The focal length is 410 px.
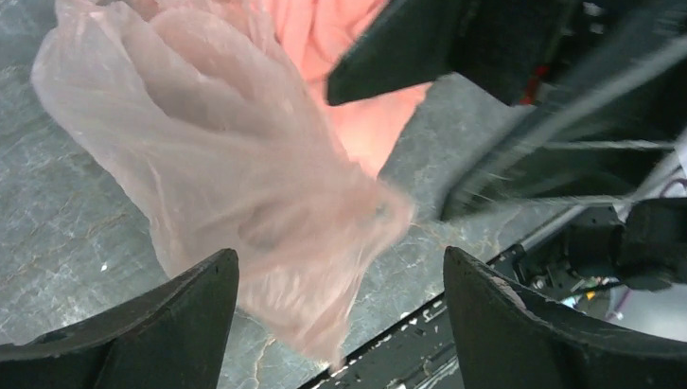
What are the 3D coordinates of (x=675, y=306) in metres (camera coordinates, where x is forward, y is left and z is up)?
(0.592, -0.491, -0.165)

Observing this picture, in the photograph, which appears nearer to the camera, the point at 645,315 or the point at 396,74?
the point at 396,74

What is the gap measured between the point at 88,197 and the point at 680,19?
34.2 cm

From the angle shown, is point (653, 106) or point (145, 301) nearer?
point (145, 301)

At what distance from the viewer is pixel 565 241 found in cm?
49.1

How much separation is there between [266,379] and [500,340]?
0.287 meters

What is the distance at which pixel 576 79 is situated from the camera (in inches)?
4.59

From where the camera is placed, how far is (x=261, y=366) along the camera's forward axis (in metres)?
0.335

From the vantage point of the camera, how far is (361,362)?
372mm

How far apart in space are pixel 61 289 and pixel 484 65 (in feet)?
1.017

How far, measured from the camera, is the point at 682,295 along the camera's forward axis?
1.988 feet

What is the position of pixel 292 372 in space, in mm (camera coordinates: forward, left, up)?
(345, 43, -153)

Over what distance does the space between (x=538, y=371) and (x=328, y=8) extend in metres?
0.375

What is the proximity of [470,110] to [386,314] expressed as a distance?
25.1 cm

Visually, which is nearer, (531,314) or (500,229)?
(531,314)

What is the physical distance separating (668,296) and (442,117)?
18.04 inches

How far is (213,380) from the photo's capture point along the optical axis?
0.395 ft

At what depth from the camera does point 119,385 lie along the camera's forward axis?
70 millimetres

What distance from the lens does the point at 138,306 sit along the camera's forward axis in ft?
0.309

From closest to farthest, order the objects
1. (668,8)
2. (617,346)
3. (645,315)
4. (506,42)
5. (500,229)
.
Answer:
(617,346) → (668,8) → (506,42) → (500,229) → (645,315)

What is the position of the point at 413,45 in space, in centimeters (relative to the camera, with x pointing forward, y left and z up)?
(18.0, -3.0, 6.5)

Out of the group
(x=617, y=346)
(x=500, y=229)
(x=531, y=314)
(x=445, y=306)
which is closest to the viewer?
(x=617, y=346)

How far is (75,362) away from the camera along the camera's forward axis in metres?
0.059
